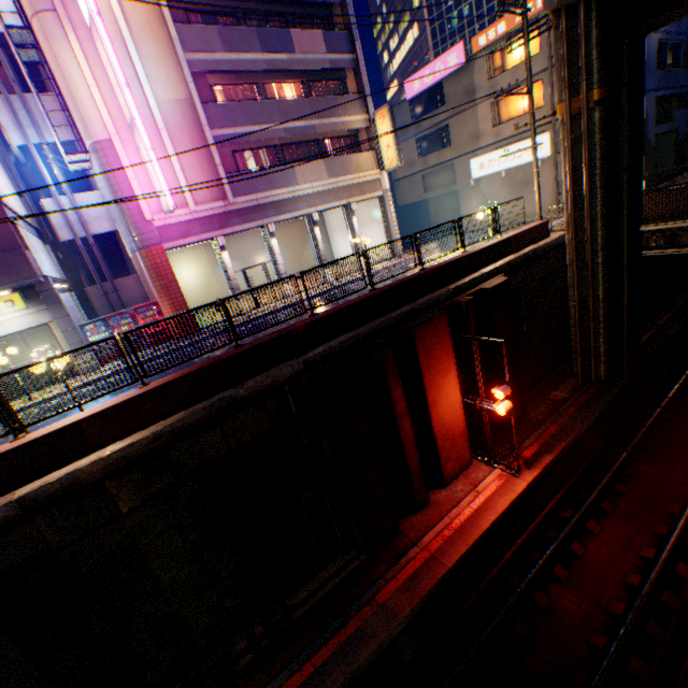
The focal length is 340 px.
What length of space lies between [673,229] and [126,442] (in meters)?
19.1

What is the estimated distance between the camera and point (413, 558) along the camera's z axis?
987cm

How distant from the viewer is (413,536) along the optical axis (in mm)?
10531

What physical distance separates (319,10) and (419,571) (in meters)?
28.1

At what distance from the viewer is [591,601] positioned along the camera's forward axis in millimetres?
8852

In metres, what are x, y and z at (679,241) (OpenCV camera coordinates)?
(14.04, -4.29, 14.38)

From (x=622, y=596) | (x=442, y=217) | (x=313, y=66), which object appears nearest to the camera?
(x=622, y=596)

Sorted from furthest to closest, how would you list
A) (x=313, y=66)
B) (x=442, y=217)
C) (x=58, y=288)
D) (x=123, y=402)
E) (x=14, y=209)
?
(x=442, y=217) > (x=313, y=66) > (x=58, y=288) > (x=14, y=209) > (x=123, y=402)

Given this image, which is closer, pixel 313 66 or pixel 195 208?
pixel 195 208

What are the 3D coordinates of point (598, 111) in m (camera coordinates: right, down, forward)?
(8.64, -7.91, 11.70)

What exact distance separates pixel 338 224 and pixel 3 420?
2500cm

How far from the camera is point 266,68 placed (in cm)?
1762

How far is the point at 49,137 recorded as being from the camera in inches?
681

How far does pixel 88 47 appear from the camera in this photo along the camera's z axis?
13938 millimetres

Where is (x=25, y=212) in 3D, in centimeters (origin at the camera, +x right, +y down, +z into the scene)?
(-1614, -667, 1742)

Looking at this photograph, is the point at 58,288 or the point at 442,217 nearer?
the point at 58,288

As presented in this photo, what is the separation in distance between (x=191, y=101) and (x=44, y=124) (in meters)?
7.82

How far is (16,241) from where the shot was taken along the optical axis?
12984mm

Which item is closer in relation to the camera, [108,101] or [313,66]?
[108,101]

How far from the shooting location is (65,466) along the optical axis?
6.78m

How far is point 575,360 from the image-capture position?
50.1 ft

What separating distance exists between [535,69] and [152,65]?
73.6 ft

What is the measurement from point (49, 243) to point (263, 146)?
1300 centimetres
